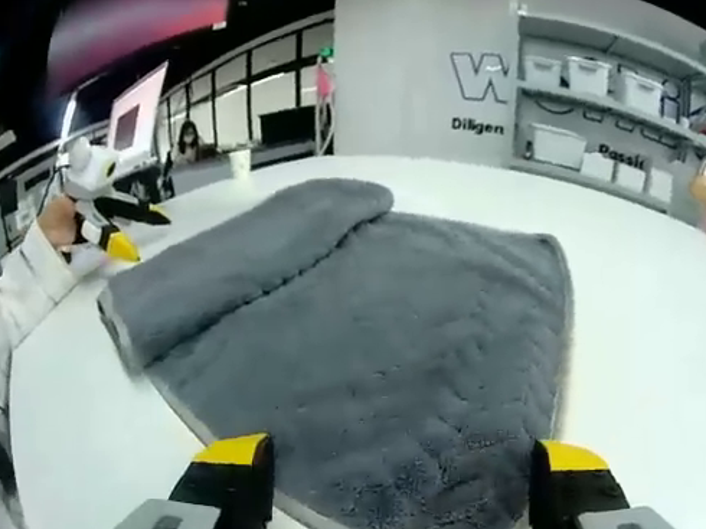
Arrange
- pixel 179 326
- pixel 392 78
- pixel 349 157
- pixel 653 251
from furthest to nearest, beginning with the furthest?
pixel 392 78
pixel 349 157
pixel 653 251
pixel 179 326

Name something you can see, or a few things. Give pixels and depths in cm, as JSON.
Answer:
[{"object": "grey quilted towel", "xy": [362, 349], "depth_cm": 16.1}]

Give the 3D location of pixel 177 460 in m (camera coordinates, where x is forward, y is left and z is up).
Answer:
(0.104, 0.087, -0.087)

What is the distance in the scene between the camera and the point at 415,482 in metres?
0.088

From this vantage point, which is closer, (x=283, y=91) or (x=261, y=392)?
(x=261, y=392)

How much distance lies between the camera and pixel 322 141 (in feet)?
9.320

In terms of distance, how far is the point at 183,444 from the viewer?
113 mm

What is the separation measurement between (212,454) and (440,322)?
14.4 centimetres

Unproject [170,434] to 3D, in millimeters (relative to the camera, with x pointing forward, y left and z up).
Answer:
(118, 97, -81)

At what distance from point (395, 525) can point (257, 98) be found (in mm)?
5017

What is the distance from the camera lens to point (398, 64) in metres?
2.360

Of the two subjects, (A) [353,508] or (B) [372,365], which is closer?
(A) [353,508]

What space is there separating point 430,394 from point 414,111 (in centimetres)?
284.4

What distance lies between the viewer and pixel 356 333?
0.568 feet

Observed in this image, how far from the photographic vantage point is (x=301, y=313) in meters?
0.196

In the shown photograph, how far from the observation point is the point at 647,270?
0.246 m

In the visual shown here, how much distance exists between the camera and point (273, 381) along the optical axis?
5.66 inches

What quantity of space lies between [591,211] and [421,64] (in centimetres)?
249.0
